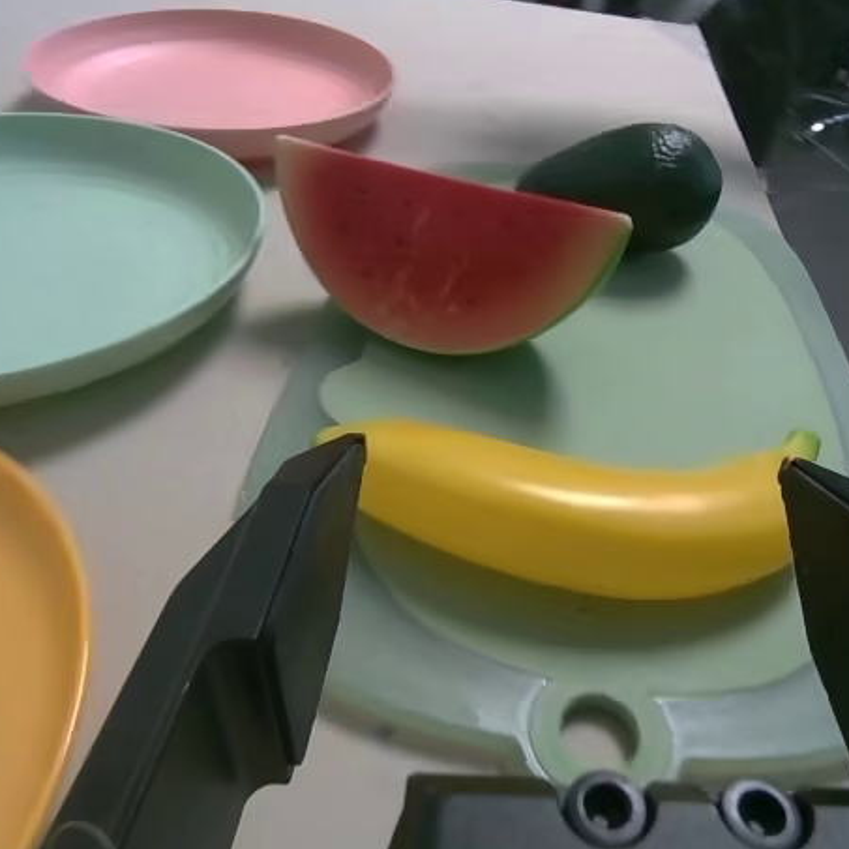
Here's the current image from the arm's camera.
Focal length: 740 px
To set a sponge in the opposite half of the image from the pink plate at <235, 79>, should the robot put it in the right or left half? right
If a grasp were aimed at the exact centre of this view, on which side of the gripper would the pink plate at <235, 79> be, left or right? left
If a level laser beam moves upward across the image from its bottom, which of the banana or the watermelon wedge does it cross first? the banana
